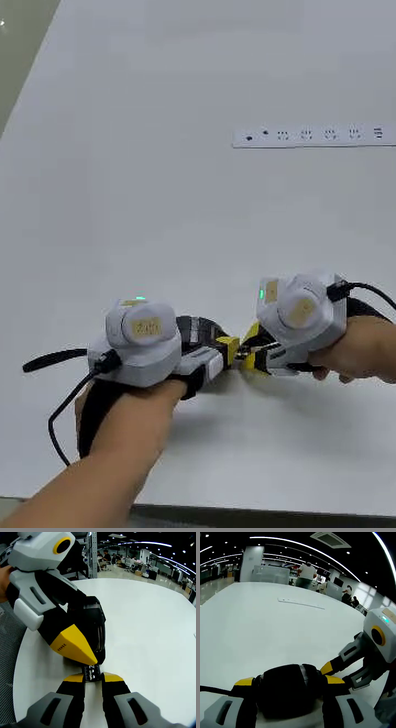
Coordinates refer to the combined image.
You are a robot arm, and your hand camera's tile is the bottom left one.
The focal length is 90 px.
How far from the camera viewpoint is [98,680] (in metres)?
0.11

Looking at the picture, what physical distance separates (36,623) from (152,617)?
0.27m

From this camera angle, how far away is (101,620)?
3.75 inches

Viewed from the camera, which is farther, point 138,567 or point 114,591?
point 138,567

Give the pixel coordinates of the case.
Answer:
(89,628)

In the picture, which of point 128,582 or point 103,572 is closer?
point 128,582

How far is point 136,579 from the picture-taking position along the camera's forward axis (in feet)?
8.90

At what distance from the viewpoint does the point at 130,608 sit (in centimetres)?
23.7

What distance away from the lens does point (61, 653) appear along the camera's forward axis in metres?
0.08

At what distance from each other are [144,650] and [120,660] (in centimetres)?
5.6

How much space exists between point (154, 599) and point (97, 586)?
0.812 ft

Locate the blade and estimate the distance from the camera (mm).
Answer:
[91, 673], 111 mm

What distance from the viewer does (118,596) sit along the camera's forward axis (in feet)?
0.92

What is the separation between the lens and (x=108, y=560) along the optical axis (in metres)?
3.36

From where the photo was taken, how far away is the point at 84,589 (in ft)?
1.04

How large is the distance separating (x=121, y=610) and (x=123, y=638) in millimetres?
91

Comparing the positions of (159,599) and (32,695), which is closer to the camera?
(32,695)

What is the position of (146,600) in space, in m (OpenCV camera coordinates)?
(0.184, -0.110, 0.279)

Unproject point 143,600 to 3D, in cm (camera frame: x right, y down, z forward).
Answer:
(16.8, -10.9, 27.8)
